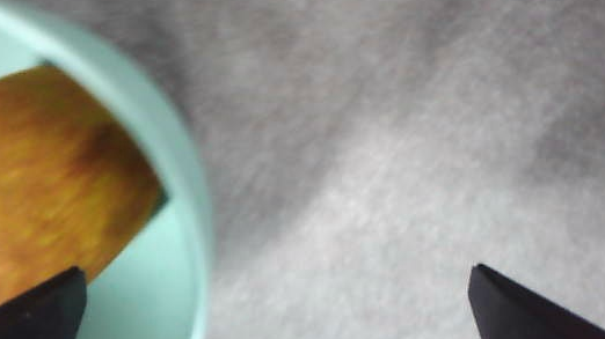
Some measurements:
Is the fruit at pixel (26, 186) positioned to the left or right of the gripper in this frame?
Left for the fruit at pixel (26, 186).
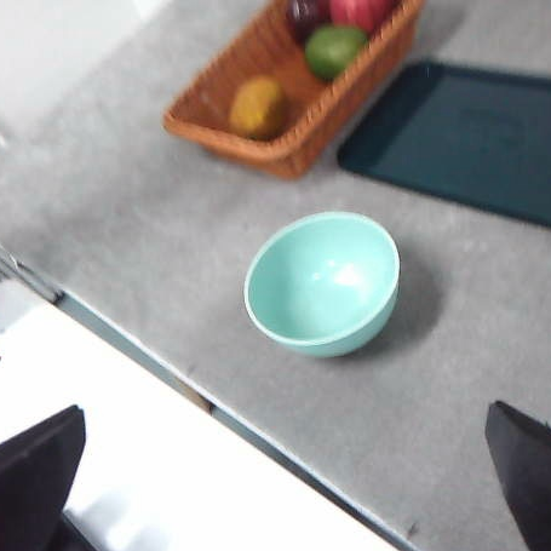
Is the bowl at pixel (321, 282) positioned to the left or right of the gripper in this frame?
Right for the bowl at pixel (321, 282).
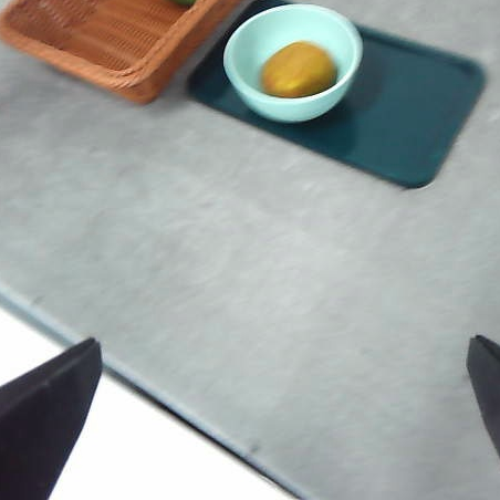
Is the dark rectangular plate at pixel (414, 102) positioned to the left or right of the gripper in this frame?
Right for the dark rectangular plate at pixel (414, 102).
